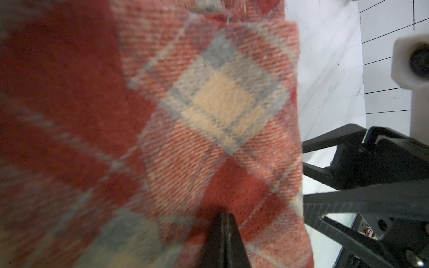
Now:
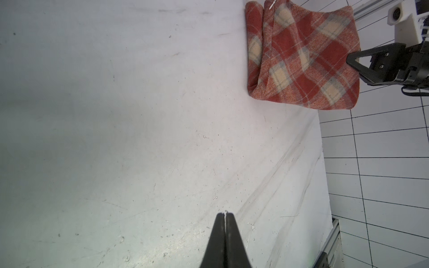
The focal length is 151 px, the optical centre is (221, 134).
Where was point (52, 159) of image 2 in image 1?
out of view
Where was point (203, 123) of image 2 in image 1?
out of view
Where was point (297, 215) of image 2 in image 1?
hidden
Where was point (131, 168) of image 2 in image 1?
out of view
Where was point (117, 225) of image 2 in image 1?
out of view
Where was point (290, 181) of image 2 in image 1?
[330, 122]
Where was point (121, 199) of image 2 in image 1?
out of view
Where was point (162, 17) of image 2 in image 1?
out of view
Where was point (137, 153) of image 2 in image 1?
out of view
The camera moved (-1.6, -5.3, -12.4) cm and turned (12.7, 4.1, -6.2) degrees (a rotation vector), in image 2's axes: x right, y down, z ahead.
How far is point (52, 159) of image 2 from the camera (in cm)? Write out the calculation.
Match in image 1: out of view, so can't triangulate
Estimated depth ≈ 11.9 cm
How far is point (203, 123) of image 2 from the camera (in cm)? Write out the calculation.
Match in image 1: out of view, so can't triangulate
Estimated depth ≈ 21.8 cm
